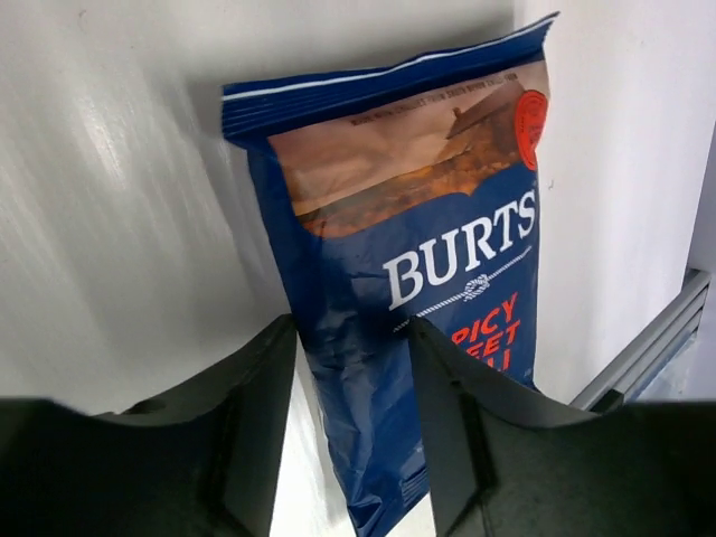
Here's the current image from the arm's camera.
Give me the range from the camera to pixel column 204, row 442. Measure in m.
0.063
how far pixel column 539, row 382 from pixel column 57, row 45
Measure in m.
0.294
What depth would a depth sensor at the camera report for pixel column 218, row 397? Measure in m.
0.080
